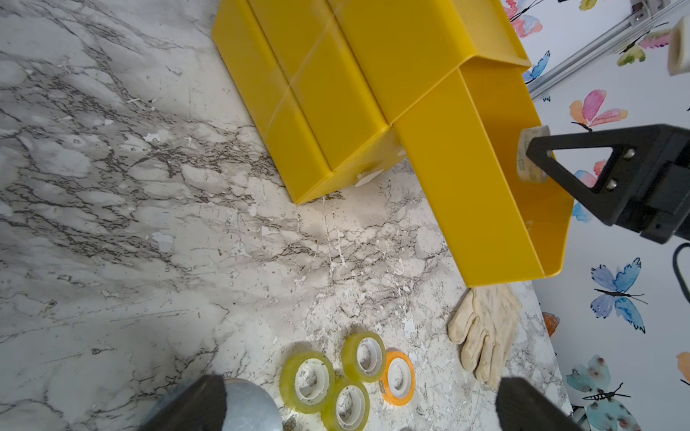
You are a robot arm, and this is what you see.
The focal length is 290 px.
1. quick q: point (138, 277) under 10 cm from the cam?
No.
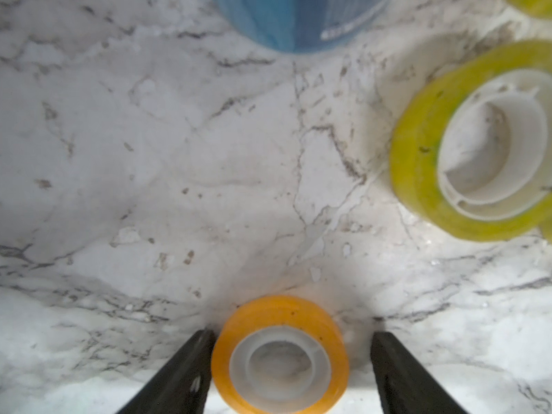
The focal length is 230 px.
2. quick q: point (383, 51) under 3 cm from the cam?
No.
